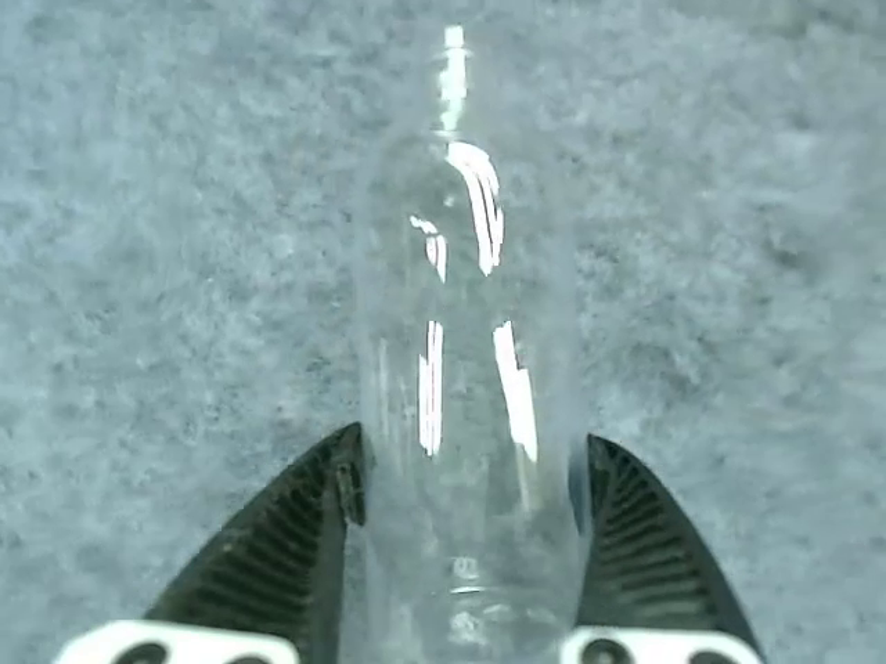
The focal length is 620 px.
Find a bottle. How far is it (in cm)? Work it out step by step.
Pixel: (478, 505)
Endpoints: (357, 348), (578, 338)
Size in the image = √((578 − 357)² + (348 − 338)²) = 221 px
Physical size ≈ 4.9 cm
Depth = focal length × physical size ÷ size in the image = 620 × 4.9 ÷ 221 = 13.7 cm
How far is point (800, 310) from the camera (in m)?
0.132
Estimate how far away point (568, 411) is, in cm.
13.0
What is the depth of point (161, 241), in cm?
15.2
